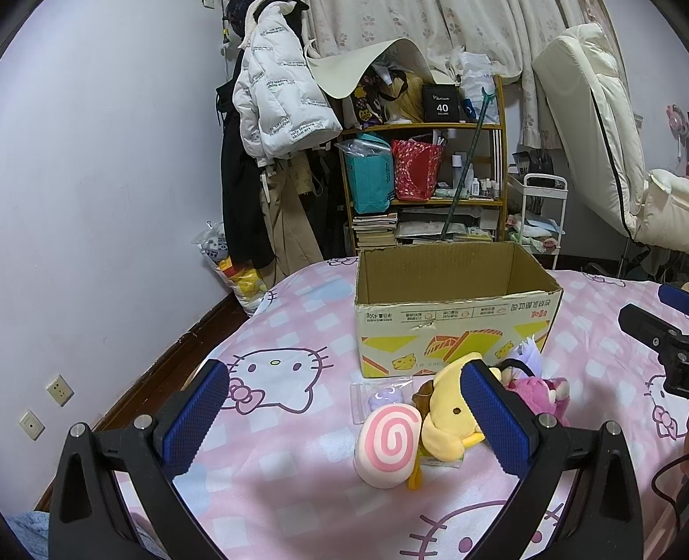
What is the distance between the camera and the spot at column 442, row 328?
Answer:
27.2 centimetres
please estimate depth for the spot at column 203, row 271
Answer:
113.4 centimetres
Depth estimate for the spot at column 172, row 374, please.
Answer:
96.0 centimetres
